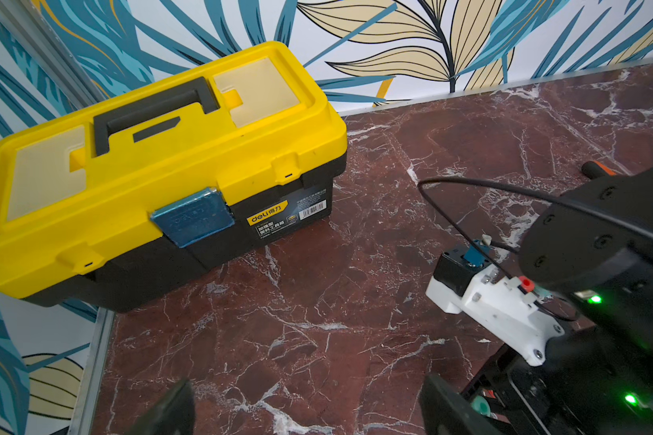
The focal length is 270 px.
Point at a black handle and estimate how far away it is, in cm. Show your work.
Position in the image: (191, 93)
Edges: (94, 137), (211, 91)
Size in the image = √((211 − 94)² + (137 − 91)²) = 126 px
Physical size ≈ 12.6 cm
Depth = focal length × physical size ÷ size in the image = 270 × 12.6 ÷ 126 = 27.0 cm
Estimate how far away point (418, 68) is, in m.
0.503
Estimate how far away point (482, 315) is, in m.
0.207
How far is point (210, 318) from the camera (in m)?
0.355
